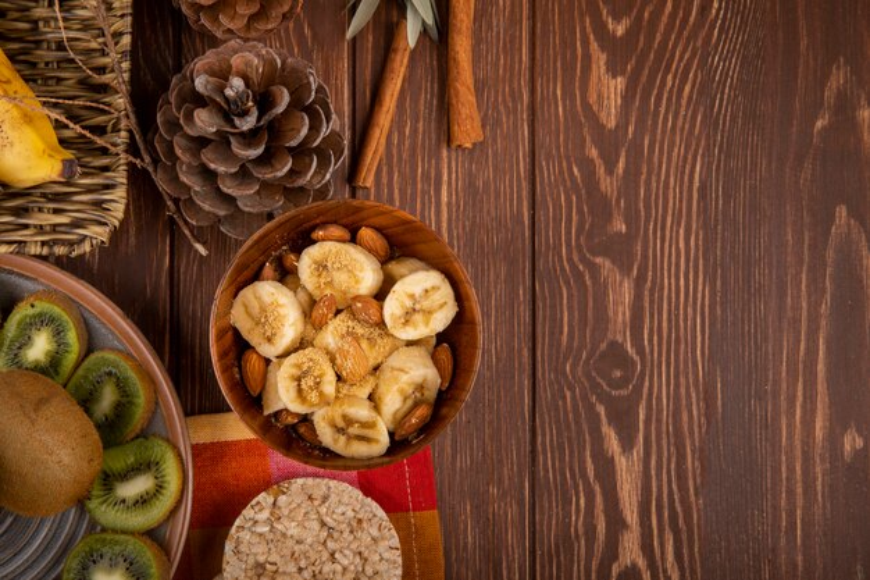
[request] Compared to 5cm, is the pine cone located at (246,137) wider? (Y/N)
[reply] Y.
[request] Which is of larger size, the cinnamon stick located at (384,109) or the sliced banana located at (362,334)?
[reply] The cinnamon stick.
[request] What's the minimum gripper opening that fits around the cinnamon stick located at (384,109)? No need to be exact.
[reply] 1cm.
